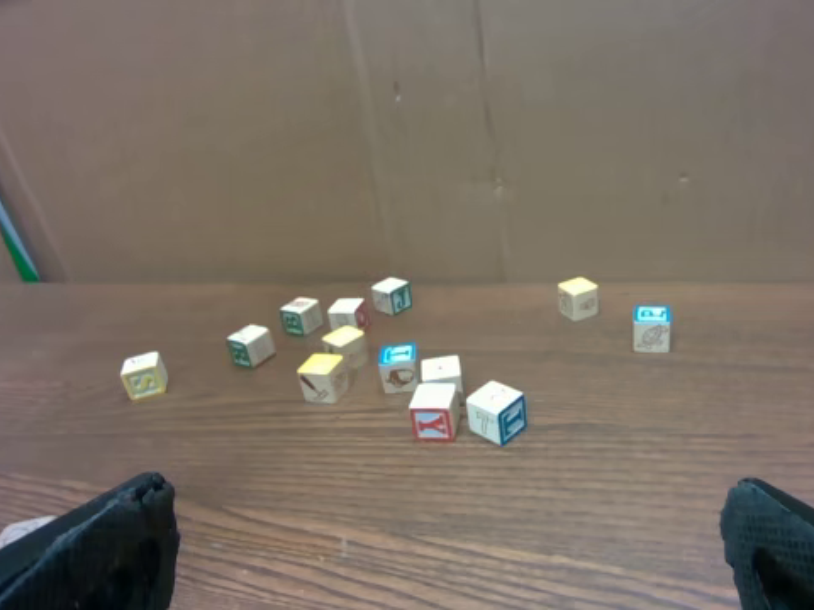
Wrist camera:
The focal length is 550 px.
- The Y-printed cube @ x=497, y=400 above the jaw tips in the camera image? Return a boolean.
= true
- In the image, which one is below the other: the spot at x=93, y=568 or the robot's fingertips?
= the spot at x=93, y=568
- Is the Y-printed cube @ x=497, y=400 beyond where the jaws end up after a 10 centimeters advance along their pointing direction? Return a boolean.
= true
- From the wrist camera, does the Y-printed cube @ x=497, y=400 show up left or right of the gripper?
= right
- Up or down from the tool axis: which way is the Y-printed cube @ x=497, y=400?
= down
